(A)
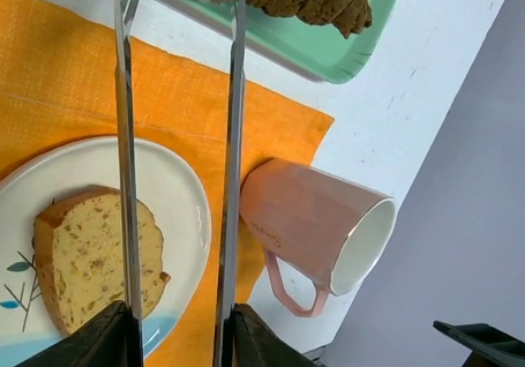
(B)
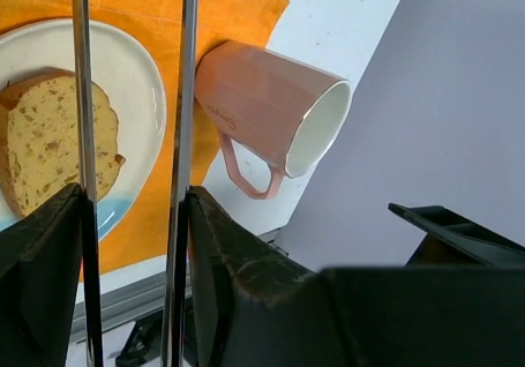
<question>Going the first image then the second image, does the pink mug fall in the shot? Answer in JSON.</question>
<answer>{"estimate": "no"}</answer>
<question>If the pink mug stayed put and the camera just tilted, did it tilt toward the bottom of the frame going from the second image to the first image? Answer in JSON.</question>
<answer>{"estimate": "no"}</answer>
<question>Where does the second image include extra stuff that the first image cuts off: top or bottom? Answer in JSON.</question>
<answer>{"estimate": "bottom"}</answer>
